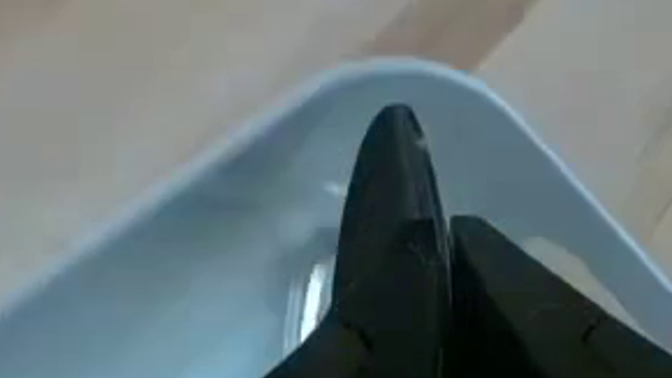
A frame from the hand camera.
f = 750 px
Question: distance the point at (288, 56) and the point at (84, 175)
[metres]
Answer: 0.062 metres.

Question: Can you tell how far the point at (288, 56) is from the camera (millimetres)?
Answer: 208 millimetres.

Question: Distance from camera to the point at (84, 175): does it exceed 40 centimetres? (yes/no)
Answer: No.

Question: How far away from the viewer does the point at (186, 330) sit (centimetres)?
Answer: 18.5 centimetres.

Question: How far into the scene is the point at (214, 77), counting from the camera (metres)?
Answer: 0.204 metres.

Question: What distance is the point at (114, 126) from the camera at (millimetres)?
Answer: 197 millimetres.

